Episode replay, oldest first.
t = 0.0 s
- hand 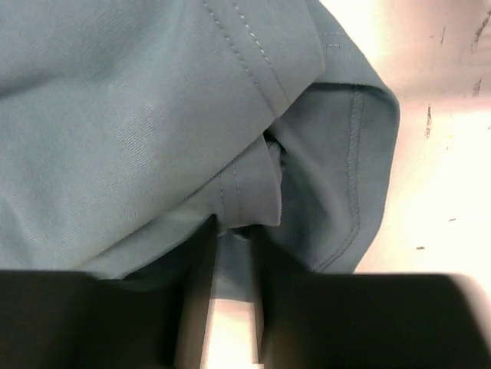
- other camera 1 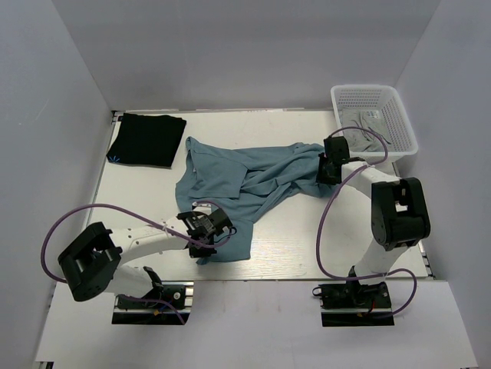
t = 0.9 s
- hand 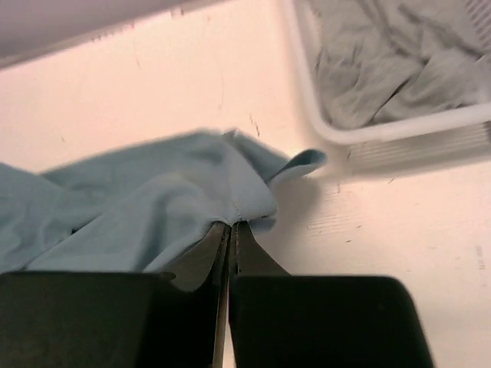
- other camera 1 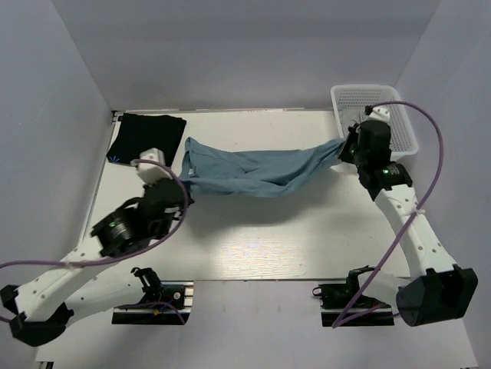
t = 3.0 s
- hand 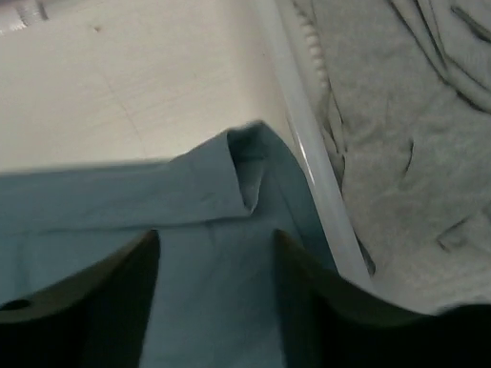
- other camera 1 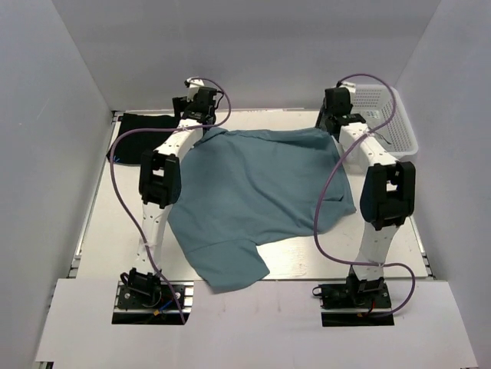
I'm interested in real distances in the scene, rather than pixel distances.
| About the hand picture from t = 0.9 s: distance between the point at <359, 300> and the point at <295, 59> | 32.8 centimetres. |
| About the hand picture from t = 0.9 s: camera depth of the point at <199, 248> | 9.8 centimetres. |
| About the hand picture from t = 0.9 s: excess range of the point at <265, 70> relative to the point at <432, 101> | 11.9 centimetres. |
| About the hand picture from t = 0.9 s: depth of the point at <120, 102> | 47.2 centimetres. |
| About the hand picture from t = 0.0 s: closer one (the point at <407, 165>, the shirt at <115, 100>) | The shirt at <115, 100>. |
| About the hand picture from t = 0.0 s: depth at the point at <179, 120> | 10.0 centimetres. |
